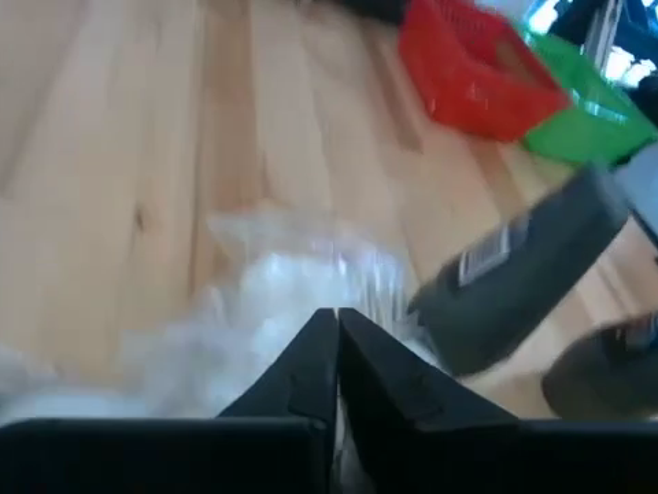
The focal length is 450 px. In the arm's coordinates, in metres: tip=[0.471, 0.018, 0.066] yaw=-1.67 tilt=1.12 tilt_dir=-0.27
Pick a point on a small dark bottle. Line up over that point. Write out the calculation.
Small dark bottle: at (653, 362)
Going straight down, the gripper lands at: (262, 435)
Error right in the picture ≈ 0.151 m
Error up in the picture ≈ 0.029 m
Picture right, in the arm's axes = (cos(yaw), sin(yaw)) = (cos(-1.67), sin(-1.67)) = (-0.099, -0.995)
Picture up, in the arm's axes = (-sin(yaw), cos(yaw)) = (0.995, -0.099)
Move = error right × picture right + error up × picture up = 0.151 × (-0.099, -0.995) + 0.029 × (0.995, -0.099) = (0.014, -0.153) m
Target = tip + move = (0.471, 0.018) + (0.014, -0.153) = (0.485, -0.135) m
Length of the move = √(0.014² + (-0.153)²) = 0.154 m
Already lined up (within 0.02 m)? 0.154 ≥ 0.02, so no
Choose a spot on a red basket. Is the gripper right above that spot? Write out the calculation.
Red basket: at (492, 93)
Going straight down, the gripper lands at: (262, 435)
Error right in the picture ≈ 0.157 m
Error up in the picture ≈ 0.265 m
Picture right, in the arm's axes = (cos(yaw), sin(yaw)) = (cos(-1.67), sin(-1.67)) = (-0.099, -0.995)
Picture up, in the arm's axes = (-sin(yaw), cos(yaw)) = (0.995, -0.099)
Move = error right × picture right + error up × picture up = 0.157 × (-0.099, -0.995) + 0.265 × (0.995, -0.099) = (0.248, -0.182) m
Target = tip + move = (0.471, 0.018) + (0.248, -0.182) = (0.719, -0.164) m
Length of the move = √(0.248² + (-0.182)²) = 0.308 m
Lined up (within 0.02 m)? 0.308 ≥ 0.02, so no
